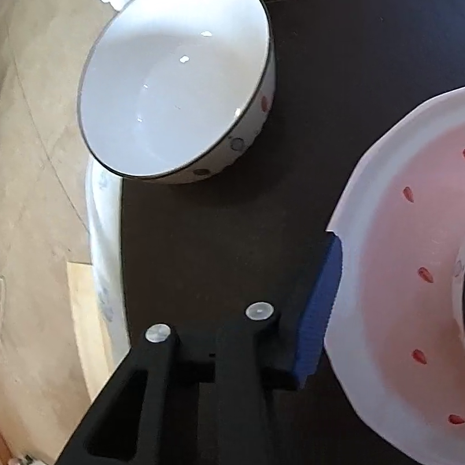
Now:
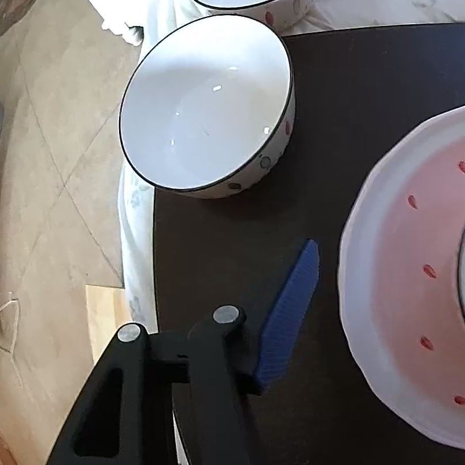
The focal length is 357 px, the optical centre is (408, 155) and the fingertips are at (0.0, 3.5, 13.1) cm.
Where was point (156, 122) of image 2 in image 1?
[121, 95]
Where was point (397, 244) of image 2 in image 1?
[389, 242]
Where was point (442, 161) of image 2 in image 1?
[443, 147]
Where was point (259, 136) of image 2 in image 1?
[230, 114]
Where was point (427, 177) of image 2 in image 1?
[426, 166]
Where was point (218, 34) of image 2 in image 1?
out of view
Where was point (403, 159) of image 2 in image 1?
[400, 145]
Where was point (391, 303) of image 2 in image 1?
[380, 309]
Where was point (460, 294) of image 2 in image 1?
out of view
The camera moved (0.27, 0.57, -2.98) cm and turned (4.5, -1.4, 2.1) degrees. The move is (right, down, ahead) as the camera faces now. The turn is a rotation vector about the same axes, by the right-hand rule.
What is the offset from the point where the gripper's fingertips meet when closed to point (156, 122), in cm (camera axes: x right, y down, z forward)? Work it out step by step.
Same point in image 1: (121, 95)
Lens distortion: too large to triangulate
Depth ≈ 18.5 cm
Right of the camera ≈ -16.1 cm
Down from the camera ≈ -2.1 cm
From the fingertips = (right, down, depth) − fingertips = (-16.1, -2.1, 18.5) − (0.0, 3.5, 13.1) = (-16.1, -5.6, 5.4) cm
Between the fingers? no
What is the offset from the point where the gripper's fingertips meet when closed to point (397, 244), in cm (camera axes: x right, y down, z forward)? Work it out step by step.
Same point in image 1: (389, 242)
Lens distortion: small
Corrected for the turn = (389, 242) rotated by (-4.5, 1.4, -2.1) degrees = (401, 273)
Shift in y = 273 − 244 = 29 px
Pixels from centre = 273 − 155 = 118 px
Depth = (focal length × move down − pixels from centre × move ahead) ÷ shift = (357 × 0.57 − 118 × (-2.98)) ÷ 29 = (203.49 − (-351.64)) ÷ 29 = 555.13 ÷ 29 = 19.1 cm
Right of the camera = (x − centre x) × depth ÷ focal length = (397 − 408) × 19.1 ÷ 357 = -0.6 cm
Down from the camera = (y − centre y) × depth ÷ focal length = (244 − 155) × 19.1 ÷ 357 = 4.8 cm
From the fingertips = (right, down, depth) − fingertips = (-0.6, 4.8, 19.1) − (0.0, 3.5, 13.1) = (-0.6, 1.3, 6.0) cm
Between the fingers? no
